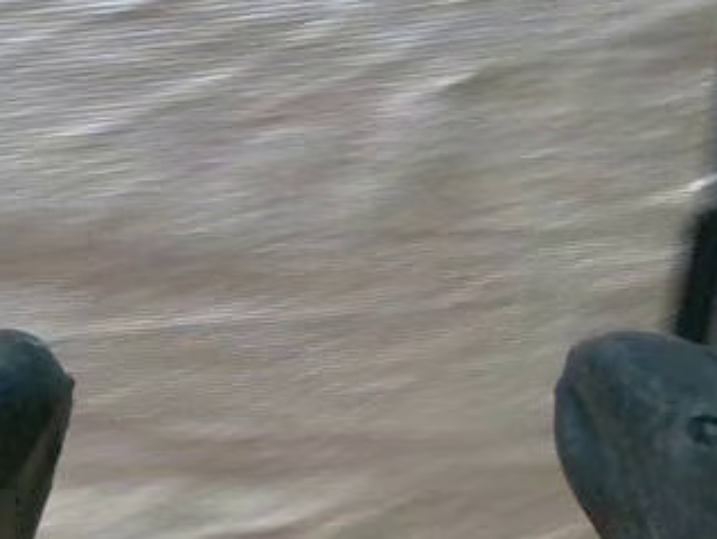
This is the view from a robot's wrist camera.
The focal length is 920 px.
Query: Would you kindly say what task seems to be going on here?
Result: Unclear; the camera is moving quickly
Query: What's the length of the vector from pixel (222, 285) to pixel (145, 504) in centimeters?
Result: 8.6cm
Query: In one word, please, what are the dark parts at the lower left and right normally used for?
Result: Gripping
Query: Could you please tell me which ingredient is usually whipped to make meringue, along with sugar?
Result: Egg whites
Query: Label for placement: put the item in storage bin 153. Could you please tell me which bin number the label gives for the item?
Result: Bin 153
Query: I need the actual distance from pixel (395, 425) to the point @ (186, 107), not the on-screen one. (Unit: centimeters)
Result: 12.6cm
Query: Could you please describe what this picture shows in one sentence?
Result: Two dark, rounded fingertips sit at the lower left and right in front of a heavily motion-blurred, greyish-brown background, with a black object at the right edge.
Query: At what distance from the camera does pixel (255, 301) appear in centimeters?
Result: 28.1cm
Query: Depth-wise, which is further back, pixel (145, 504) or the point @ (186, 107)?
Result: pixel (145, 504)
